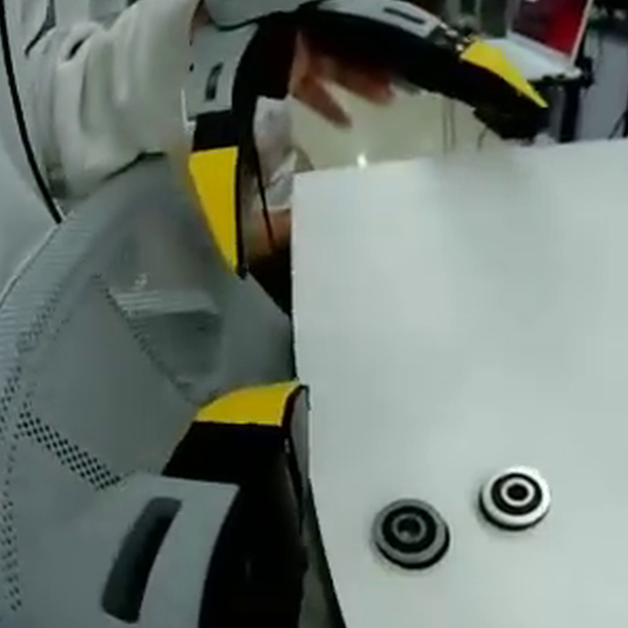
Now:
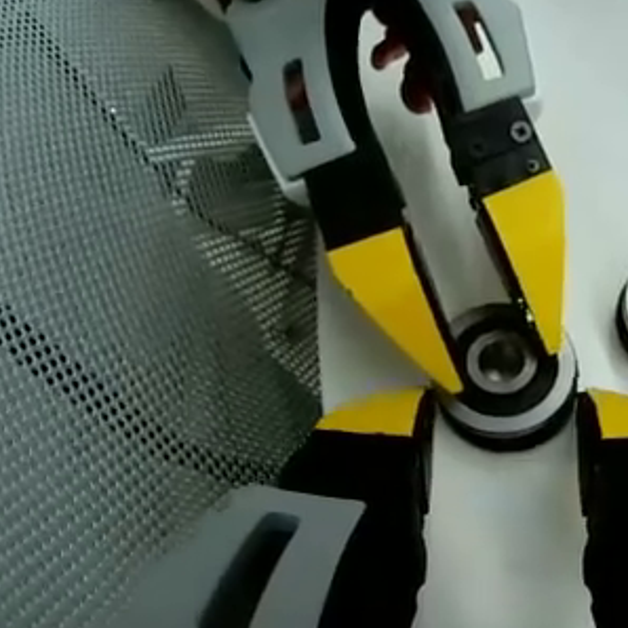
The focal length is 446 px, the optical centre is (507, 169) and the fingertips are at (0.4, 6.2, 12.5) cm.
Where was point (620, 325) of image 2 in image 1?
[479, 505]
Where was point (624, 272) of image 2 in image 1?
[484, 476]
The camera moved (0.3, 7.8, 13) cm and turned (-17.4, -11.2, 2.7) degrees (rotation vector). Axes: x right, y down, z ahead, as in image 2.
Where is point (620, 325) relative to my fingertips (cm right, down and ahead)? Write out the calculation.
Same point in image 1: (479, 505)
Lens distortion: too large to triangulate
Estimated depth: about 13.3 cm
Right of the camera: about 3.6 cm
Down from the camera: about 5.0 cm
From the fingertips = (right, down, depth) - fingertips = (3.6, 5.0, 13.3) - (0.4, 6.2, 12.5) = (3.2, -1.2, 0.8) cm
Would the fingertips close on that exact spot? maybe
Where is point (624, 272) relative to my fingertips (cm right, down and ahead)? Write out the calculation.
Same point in image 1: (484, 476)
Lens distortion: too large to triangulate
Estimated depth: about 15.6 cm
Right of the camera: about 4.3 cm
Down from the camera: about 3.8 cm
From the fingertips = (right, down, depth) - fingertips = (4.3, 3.8, 15.6) - (0.4, 6.2, 12.5) = (3.9, -2.4, 3.1) cm
Would the fingertips close on that exact spot? no
